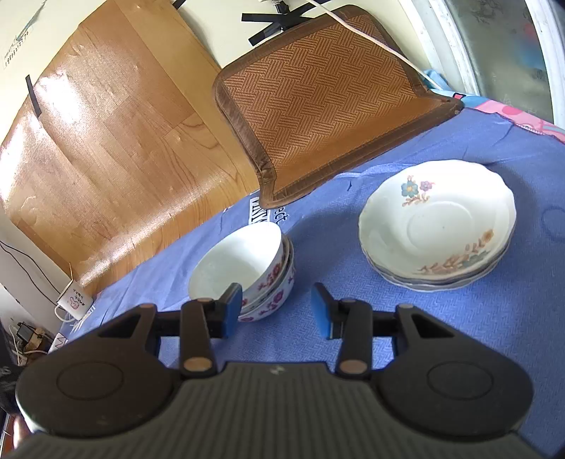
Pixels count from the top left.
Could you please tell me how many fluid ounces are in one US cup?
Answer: 8 US fluid ounces
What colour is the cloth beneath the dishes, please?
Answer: Blue
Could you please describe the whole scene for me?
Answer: Two groups of white dishes with floral decoration sit on a blue cloth, with the dark gripper in the foreground. Behind them are a brown panel with a woven pattern and a large, shiny wooden-looking surface. A white mug is visible off to the left.
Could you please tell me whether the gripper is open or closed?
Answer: The gripper is open, with a gap between its fingers.
The mug at (72, 301) to the surface at (184, 396), how far? Report lengths in centimeters.
Answer: 72 cm
